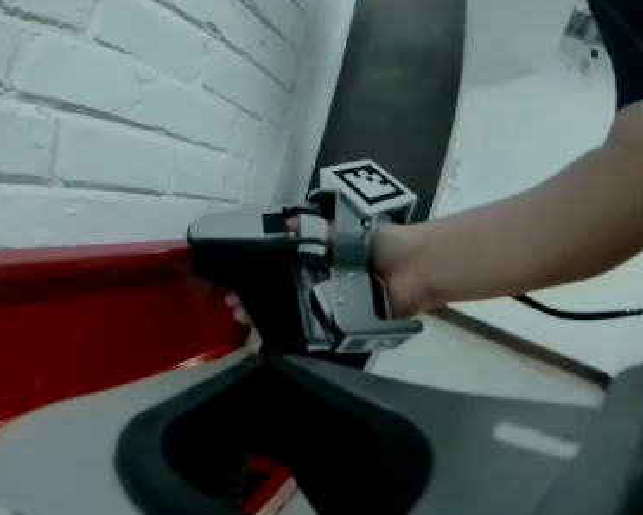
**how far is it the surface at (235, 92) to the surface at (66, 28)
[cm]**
Just about 20.0cm.

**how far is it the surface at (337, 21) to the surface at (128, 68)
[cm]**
Just about 39.3cm.

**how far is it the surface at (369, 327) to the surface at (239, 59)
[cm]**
Just about 31.8cm.

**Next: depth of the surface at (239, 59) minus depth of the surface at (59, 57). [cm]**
The surface at (239, 59) is 15.5cm farther back.

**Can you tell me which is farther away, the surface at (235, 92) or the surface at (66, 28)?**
The more distant is the surface at (235, 92).

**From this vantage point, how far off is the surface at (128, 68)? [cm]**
Depth: 15.0cm.

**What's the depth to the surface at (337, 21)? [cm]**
Roughly 36.9cm from the viewpoint.

